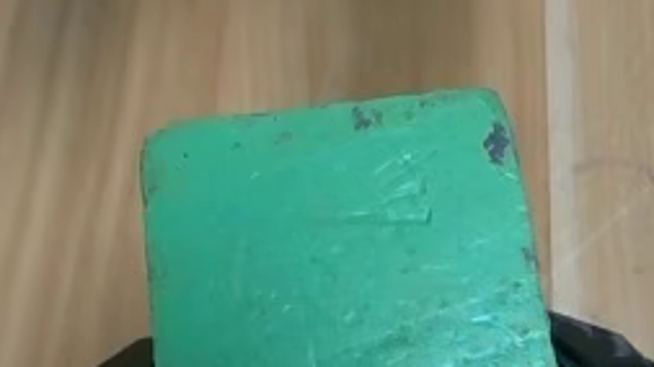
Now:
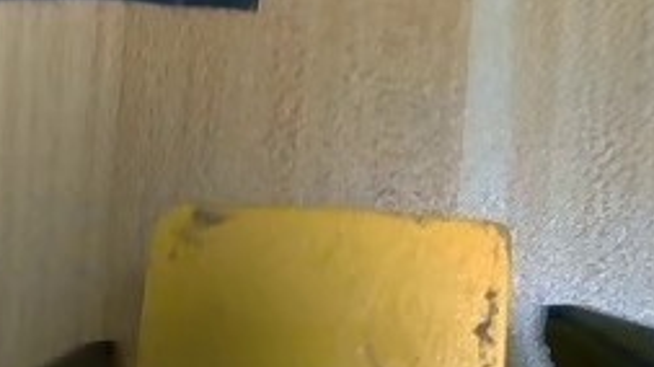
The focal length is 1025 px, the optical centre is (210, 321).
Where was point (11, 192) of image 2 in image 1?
out of view
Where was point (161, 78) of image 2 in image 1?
out of view
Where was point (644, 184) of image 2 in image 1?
out of view
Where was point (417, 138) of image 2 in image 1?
out of view
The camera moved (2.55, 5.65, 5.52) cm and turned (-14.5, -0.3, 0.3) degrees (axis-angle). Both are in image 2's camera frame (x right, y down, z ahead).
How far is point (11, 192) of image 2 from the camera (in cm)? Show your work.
In image 1: out of view, so can't triangulate
Depth ≈ 15.5 cm
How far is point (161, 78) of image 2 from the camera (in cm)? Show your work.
In image 1: out of view, so can't triangulate
Depth ≈ 15.5 cm
